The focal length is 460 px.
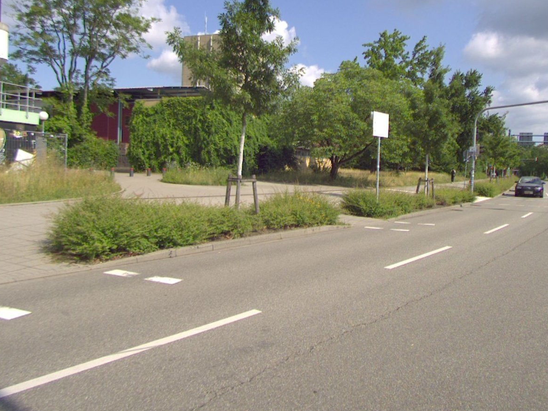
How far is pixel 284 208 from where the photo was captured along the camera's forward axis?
10.8 metres

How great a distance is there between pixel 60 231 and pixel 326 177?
1017 inches

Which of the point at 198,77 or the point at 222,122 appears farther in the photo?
the point at 222,122

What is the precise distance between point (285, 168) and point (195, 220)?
29125 mm

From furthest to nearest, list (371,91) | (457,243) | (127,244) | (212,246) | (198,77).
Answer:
(371,91) > (457,243) > (198,77) > (212,246) > (127,244)

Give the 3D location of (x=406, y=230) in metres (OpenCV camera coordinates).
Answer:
(3.38, 0.61, 11.84)

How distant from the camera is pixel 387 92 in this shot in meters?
29.2

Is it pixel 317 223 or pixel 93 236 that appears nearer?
pixel 93 236

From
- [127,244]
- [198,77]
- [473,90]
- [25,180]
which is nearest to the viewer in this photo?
[127,244]

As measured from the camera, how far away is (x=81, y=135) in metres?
41.2

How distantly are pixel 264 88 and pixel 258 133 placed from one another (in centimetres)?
2774

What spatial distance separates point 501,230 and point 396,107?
1820cm

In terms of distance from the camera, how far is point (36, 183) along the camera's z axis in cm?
1410

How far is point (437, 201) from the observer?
18933 mm

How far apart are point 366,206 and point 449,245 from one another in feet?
17.9

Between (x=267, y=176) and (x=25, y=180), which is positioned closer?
(x=25, y=180)

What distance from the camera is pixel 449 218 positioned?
1536 cm

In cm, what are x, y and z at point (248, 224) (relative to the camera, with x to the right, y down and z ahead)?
(-51, 37, 953)

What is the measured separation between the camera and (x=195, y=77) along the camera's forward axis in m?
10.4

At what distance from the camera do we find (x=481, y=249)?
29.8 ft

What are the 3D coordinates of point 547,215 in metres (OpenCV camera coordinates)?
(10.25, 0.35, 17.29)

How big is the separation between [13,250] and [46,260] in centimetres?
93

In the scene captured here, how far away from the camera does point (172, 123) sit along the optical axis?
35.9m
